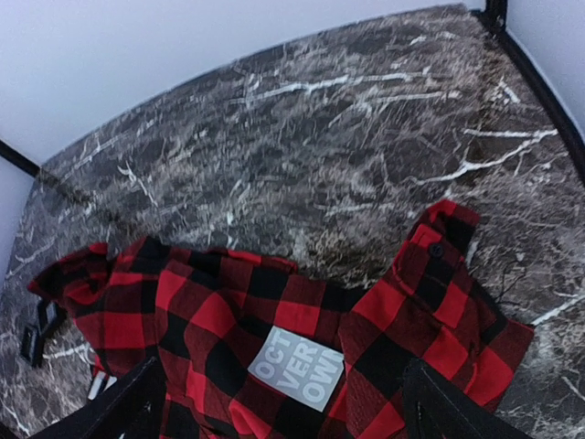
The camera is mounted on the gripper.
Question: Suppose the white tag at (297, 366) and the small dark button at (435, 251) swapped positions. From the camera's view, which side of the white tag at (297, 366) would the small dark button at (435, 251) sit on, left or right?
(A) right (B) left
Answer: B

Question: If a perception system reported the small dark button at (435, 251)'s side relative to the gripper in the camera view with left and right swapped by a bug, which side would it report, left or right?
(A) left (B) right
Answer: A

